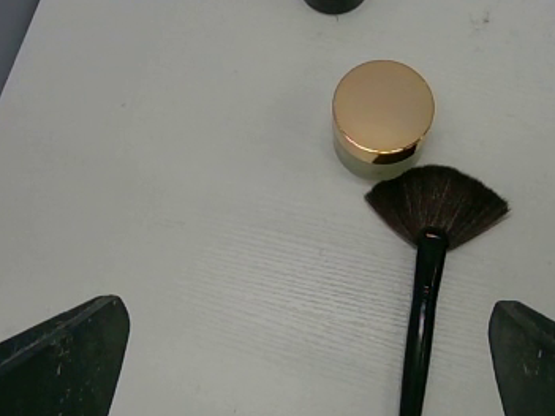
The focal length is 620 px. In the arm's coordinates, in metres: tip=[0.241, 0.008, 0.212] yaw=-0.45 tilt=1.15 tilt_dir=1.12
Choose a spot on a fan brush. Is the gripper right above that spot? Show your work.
Fan brush: pixel (421, 309)
Going straight down, the gripper lands at: (323, 366)
Offset right in the picture ≈ 0.053 m
Offset up in the picture ≈ 0.030 m
Picture right, in the arm's axes = (cos(yaw), sin(yaw)) = (cos(-0.45), sin(-0.45)) = (0.900, -0.435)
Picture up, in the arm's axes = (-sin(yaw), cos(yaw)) = (0.435, 0.900)
Move = offset right * picture right + offset up * picture up = 0.053 * (0.900, -0.435) + 0.030 * (0.435, 0.900) = (0.061, 0.004) m
Target = tip + move = (0.241, 0.008) + (0.061, 0.004) = (0.302, 0.012) m
Length of the move = sqrt(0.061^2 + 0.004^2) = 0.061 m
Lined up (within 0.02 m)? 0.061 >= 0.02, so no
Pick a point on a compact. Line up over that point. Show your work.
Compact: pixel (383, 116)
Going straight down, the gripper lands at: (323, 366)
Offset right in the picture ≈ 0.032 m
Offset up in the picture ≈ 0.127 m
Picture right, in the arm's axes = (cos(yaw), sin(yaw)) = (cos(-0.45), sin(-0.45)) = (0.900, -0.435)
Picture up, in the arm's axes = (-sin(yaw), cos(yaw)) = (0.435, 0.900)
Move = offset right * picture right + offset up * picture up = 0.032 * (0.900, -0.435) + 0.127 * (0.435, 0.900) = (0.084, 0.100) m
Target = tip + move = (0.241, 0.008) + (0.084, 0.100) = (0.325, 0.108) m
Length of the move = sqrt(0.084^2 + 0.100^2) = 0.131 m
Already lined up (within 0.02 m)? 0.131 >= 0.02, so no
